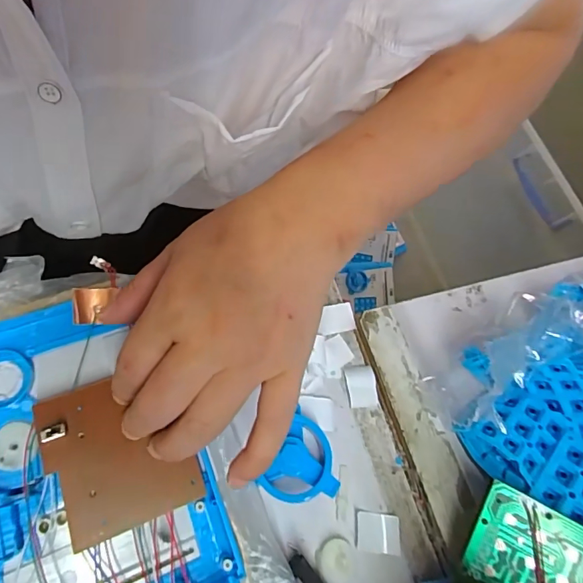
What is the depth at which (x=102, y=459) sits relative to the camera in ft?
0.78

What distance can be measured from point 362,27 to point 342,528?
11.99 inches

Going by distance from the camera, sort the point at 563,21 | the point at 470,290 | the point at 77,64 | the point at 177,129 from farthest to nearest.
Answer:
the point at 470,290
the point at 563,21
the point at 177,129
the point at 77,64

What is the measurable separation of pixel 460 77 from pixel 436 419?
220 millimetres

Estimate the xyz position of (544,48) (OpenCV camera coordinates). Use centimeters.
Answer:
(14.8, -14.8, 27.4)

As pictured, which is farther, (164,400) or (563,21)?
(563,21)

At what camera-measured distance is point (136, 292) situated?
0.23m

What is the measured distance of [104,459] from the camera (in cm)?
23.7

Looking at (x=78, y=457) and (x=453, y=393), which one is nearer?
(x=78, y=457)

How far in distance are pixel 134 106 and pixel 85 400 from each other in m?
0.16

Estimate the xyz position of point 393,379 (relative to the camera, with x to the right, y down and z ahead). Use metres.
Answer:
(0.064, 0.056, 0.330)

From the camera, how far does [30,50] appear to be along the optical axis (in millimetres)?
170

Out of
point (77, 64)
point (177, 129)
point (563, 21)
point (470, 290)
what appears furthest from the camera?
point (470, 290)

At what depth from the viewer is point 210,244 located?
205mm

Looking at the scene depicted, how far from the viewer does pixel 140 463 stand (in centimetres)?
24.2

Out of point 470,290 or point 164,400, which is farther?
point 470,290

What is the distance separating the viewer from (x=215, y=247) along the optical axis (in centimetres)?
20.4

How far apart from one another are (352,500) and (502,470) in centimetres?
9.3

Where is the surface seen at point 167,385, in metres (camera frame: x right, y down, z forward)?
(-0.058, 0.040, 0.201)

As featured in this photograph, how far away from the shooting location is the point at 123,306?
228 mm

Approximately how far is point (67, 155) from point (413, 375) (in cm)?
26.6

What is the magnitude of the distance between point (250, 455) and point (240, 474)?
0.01 meters

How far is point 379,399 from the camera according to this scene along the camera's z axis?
336 mm
